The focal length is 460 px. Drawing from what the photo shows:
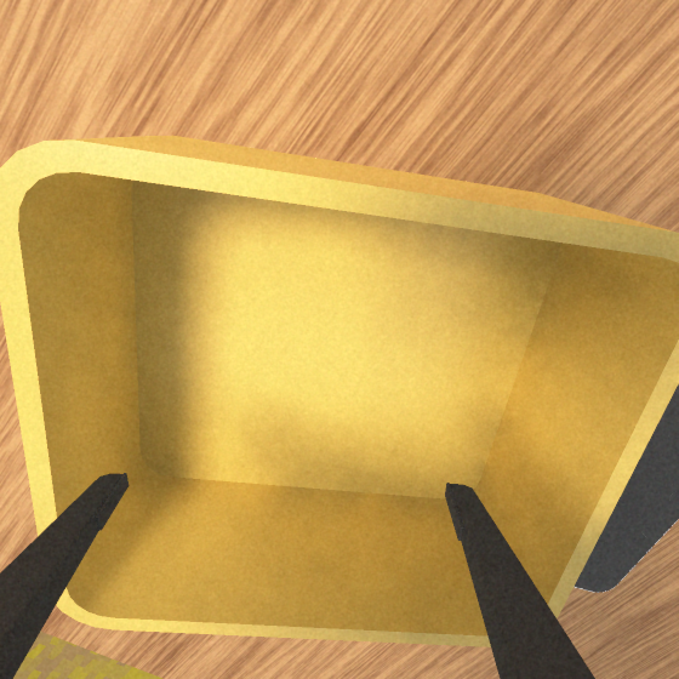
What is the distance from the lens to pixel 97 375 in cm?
13.9

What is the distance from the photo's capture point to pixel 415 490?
20.8cm

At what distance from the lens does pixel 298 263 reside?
16.2cm

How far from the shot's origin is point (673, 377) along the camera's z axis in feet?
0.376

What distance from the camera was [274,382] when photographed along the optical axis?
0.595 feet

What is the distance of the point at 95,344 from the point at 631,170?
18.3cm

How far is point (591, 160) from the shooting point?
0.510 feet

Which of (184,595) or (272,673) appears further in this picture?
(272,673)

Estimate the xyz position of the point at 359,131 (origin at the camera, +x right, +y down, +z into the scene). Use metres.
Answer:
(0.006, -0.067, 0.148)

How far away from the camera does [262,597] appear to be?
0.154 m

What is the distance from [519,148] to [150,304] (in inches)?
5.42

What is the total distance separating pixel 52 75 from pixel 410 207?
0.397ft

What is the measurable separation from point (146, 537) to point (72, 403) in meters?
0.071

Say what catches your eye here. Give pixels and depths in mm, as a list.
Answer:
- bin [321,381]: 182 mm

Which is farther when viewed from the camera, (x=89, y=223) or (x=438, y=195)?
(x=89, y=223)

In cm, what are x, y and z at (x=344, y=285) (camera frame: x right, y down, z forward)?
(0.2, -1.9, 16.6)

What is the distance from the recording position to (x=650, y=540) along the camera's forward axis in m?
0.221

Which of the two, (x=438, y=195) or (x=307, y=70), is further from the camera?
(x=307, y=70)
